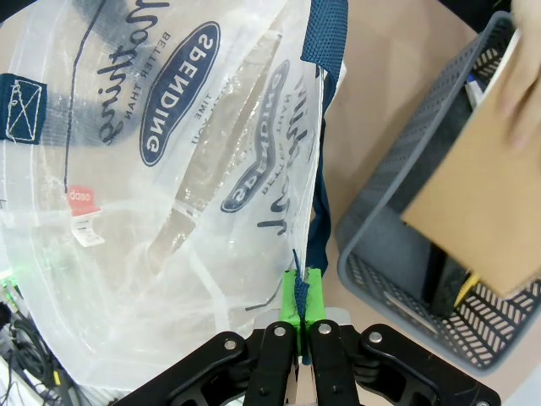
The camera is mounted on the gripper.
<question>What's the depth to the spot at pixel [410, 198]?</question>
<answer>The spot at pixel [410, 198] sits about 32.3 cm away.</answer>
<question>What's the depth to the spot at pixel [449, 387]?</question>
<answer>The spot at pixel [449, 387] sits about 6.6 cm away.</answer>
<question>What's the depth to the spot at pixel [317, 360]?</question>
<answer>The spot at pixel [317, 360] sits about 8.5 cm away.</answer>
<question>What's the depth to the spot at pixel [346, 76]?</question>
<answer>The spot at pixel [346, 76] sits about 32.8 cm away.</answer>
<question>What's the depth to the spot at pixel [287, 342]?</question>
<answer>The spot at pixel [287, 342] sits about 9.3 cm away.</answer>
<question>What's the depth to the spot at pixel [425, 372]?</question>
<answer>The spot at pixel [425, 372] sits about 7.4 cm away.</answer>
